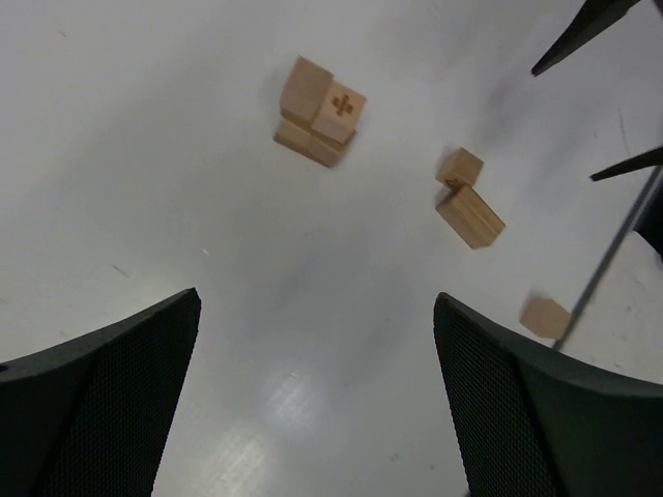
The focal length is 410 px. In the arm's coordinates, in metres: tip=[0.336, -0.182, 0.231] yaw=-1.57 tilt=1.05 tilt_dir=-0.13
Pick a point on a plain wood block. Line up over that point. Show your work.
Plain wood block: at (463, 209)
Where the gripper would land: (267, 308)
Error right in the picture ≈ 0.182 m
Error up in the picture ≈ 0.096 m
Picture right, in the arm's axes = (cos(yaw), sin(yaw)) = (cos(-1.57), sin(-1.57)) = (0.001, -1.000)
Picture up, in the arm's axes = (-sin(yaw), cos(yaw)) = (1.000, 0.001)
Move = error right × picture right + error up × picture up = 0.182 × (0.001, -1.000) + 0.096 × (1.000, 0.001) = (0.096, -0.182) m
New position = tip + move = (0.336, -0.182) + (0.096, -0.182) = (0.432, -0.364) m
Length of the move = √(0.096² + (-0.182)²) = 0.206 m
Lined up before moving (within 0.02 m)? 0.206 ≥ 0.02, so no
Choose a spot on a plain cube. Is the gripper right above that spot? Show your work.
Plain cube: at (309, 80)
Where the gripper would land: (267, 308)
Error right in the picture ≈ 0.016 m
Error up in the picture ≈ 0.164 m
Picture right, in the arm's axes = (cos(yaw), sin(yaw)) = (cos(-1.57), sin(-1.57)) = (0.001, -1.000)
Picture up, in the arm's axes = (-sin(yaw), cos(yaw)) = (1.000, 0.001)
Move = error right × picture right + error up × picture up = 0.016 × (0.001, -1.000) + 0.164 × (1.000, 0.001) = (0.164, -0.016) m
New position = tip + move = (0.336, -0.182) + (0.164, -0.016) = (0.500, -0.198) m
Length of the move = √(0.164² + (-0.016)²) = 0.165 m
Lined up (within 0.02 m)? 0.165 ≥ 0.02, so no
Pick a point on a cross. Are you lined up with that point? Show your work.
Cross: at (344, 106)
Where the gripper would land: (267, 308)
Error right in the picture ≈ 0.044 m
Error up in the picture ≈ 0.149 m
Picture right, in the arm's axes = (cos(yaw), sin(yaw)) = (cos(-1.57), sin(-1.57)) = (0.001, -1.000)
Picture up, in the arm's axes = (-sin(yaw), cos(yaw)) = (1.000, 0.001)
Move = error right × picture right + error up × picture up = 0.044 × (0.001, -1.000) + 0.149 × (1.000, 0.001) = (0.149, -0.044) m
New position = tip + move = (0.336, -0.182) + (0.149, -0.044) = (0.485, -0.226) m
Length of the move = √(0.149² + (-0.044)²) = 0.155 m
Lined up (within 0.02 m)? 0.155 ≥ 0.02, so no
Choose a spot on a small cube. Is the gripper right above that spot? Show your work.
Small cube: at (461, 168)
Where the gripper would land: (267, 308)
Error right in the picture ≈ 0.181 m
Error up in the picture ≈ 0.138 m
Picture right, in the arm's axes = (cos(yaw), sin(yaw)) = (cos(-1.57), sin(-1.57)) = (0.001, -1.000)
Picture up, in the arm's axes = (-sin(yaw), cos(yaw)) = (1.000, 0.001)
Move = error right × picture right + error up × picture up = 0.181 × (0.001, -1.000) + 0.138 × (1.000, 0.001) = (0.138, -0.181) m
New position = tip + move = (0.336, -0.182) + (0.138, -0.181) = (0.474, -0.363) m
Length of the move = √(0.138² + (-0.181)²) = 0.228 m
Lined up (within 0.02 m)? 0.228 ≥ 0.02, so no
